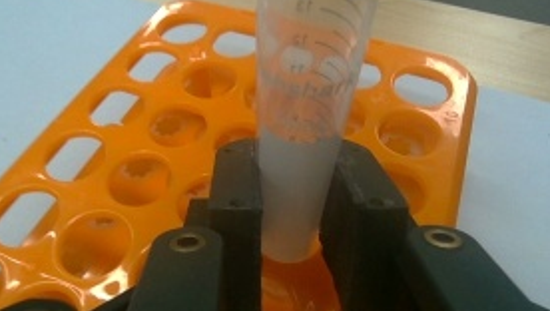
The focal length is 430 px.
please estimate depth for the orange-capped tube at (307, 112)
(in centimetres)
6.7 cm.
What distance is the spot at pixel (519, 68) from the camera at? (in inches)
10.3 in.
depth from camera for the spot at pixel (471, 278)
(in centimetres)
6.5 cm.
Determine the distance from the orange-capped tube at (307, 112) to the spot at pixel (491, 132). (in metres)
0.168 m.
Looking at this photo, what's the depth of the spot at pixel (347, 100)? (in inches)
2.7 in.
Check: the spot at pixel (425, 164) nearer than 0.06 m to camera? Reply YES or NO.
NO.
